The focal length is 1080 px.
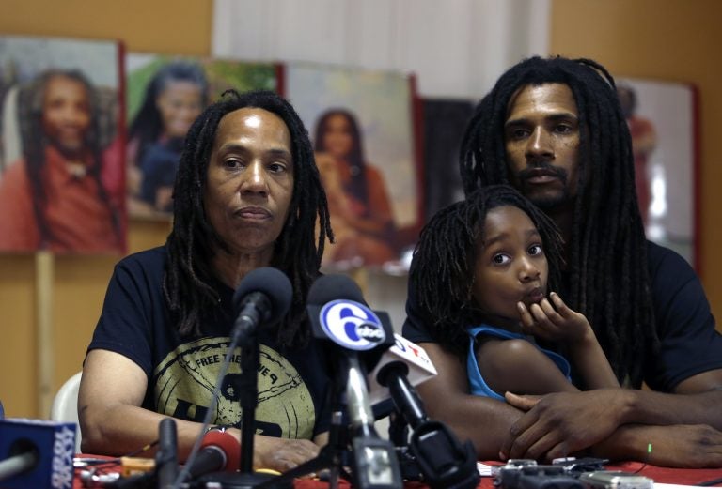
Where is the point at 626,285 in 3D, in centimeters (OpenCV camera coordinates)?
(74, 11, 300)

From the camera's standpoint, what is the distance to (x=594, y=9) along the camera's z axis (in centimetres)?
578

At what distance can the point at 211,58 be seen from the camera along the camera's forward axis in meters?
5.13

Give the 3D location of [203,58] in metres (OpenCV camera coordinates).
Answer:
(-0.75, -0.88, 5.12)

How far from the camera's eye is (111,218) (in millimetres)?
4949

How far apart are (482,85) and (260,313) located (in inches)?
157

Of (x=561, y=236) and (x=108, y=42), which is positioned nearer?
(x=561, y=236)

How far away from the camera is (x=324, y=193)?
9.47 ft

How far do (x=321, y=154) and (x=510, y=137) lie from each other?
2181 millimetres

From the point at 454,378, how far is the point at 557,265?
48cm

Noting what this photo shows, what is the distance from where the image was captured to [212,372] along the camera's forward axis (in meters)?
2.59

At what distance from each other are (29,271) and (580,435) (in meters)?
3.23

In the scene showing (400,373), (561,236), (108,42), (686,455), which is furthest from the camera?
(108,42)

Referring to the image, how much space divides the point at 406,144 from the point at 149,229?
1333 millimetres

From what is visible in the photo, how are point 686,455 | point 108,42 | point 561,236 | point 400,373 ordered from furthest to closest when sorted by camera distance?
1. point 108,42
2. point 561,236
3. point 686,455
4. point 400,373

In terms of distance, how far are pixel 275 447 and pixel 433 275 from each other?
80 cm

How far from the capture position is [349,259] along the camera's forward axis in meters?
5.22

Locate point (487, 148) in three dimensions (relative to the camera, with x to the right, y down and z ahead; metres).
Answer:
(0.38, -0.28, 3.21)

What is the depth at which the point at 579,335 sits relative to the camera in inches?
106

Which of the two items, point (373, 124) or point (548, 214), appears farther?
point (373, 124)

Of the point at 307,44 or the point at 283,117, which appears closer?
the point at 283,117

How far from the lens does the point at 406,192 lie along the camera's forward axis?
5359 mm

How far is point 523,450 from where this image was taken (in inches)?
97.9
